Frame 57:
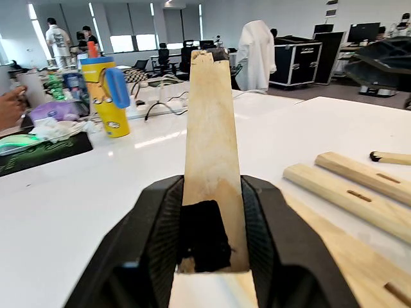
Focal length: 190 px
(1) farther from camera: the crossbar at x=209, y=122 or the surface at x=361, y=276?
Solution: The surface at x=361, y=276
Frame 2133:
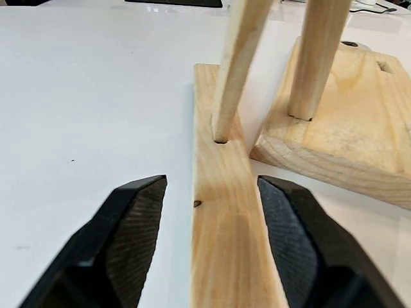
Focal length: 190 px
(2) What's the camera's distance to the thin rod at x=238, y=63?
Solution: 9.3cm
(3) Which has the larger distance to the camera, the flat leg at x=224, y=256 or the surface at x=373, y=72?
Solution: The surface at x=373, y=72
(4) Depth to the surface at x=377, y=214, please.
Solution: 12.6cm
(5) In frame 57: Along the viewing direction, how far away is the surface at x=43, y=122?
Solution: 60.4cm
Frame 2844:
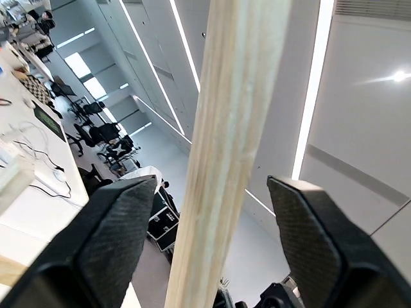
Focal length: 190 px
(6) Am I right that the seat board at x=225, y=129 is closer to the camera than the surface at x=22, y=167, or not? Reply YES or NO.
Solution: YES
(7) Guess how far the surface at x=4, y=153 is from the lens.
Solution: 59.6cm
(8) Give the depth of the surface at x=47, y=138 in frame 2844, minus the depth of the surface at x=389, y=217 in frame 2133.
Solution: 93.0cm
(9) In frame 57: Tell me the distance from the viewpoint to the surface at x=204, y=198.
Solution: 8.9cm
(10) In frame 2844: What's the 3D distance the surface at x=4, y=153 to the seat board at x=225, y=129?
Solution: 82.9cm
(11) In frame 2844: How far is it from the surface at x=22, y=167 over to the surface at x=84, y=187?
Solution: 97.9cm
